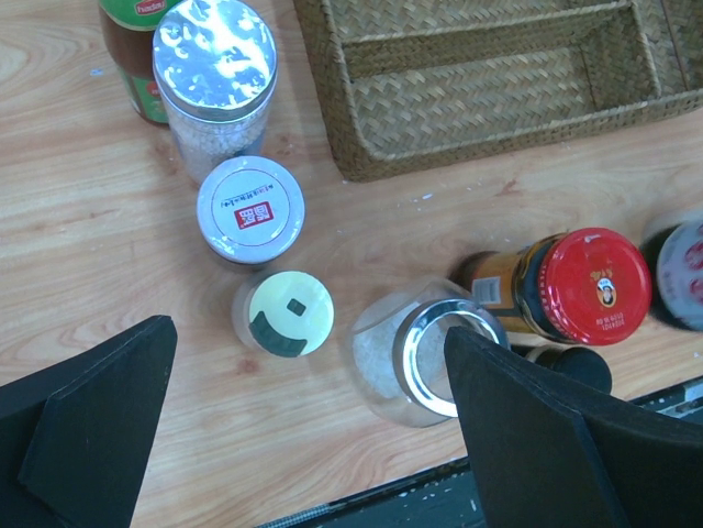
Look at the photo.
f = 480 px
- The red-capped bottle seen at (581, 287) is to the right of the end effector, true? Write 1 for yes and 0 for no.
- 1
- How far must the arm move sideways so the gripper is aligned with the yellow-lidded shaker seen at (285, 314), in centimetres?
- 1.4 centimetres to the left, roughly.
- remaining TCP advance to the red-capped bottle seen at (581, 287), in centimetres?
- Approx. 7.8 centimetres.
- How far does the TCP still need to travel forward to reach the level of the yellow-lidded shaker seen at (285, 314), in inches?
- About 2.5 inches along the axis.
